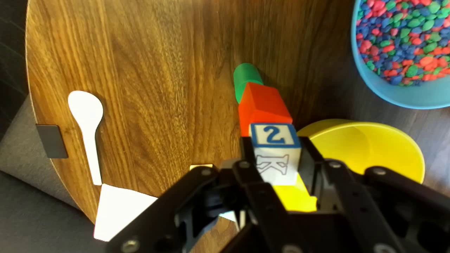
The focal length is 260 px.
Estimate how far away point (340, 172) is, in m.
0.122
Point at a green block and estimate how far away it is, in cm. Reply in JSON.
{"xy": [246, 75], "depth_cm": 25.9}
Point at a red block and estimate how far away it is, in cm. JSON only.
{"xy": [263, 109], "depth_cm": 18.6}
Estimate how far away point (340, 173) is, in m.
0.120
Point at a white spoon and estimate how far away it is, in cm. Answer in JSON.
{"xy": [85, 104], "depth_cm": 29.7}
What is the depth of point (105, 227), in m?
0.410
